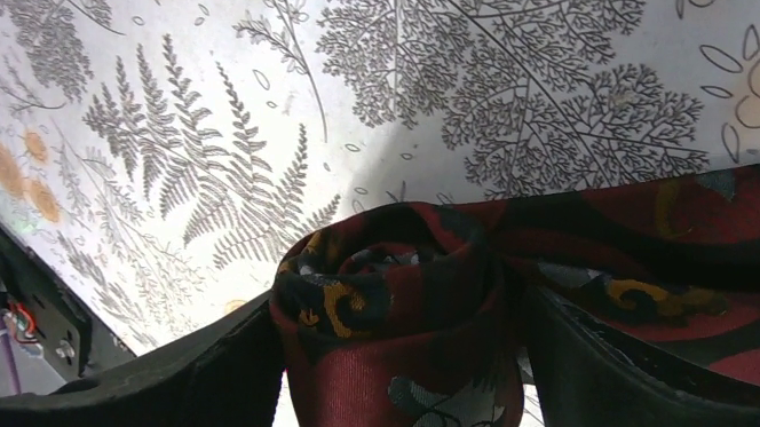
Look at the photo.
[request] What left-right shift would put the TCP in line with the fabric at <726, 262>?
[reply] Right: 7.8 cm.
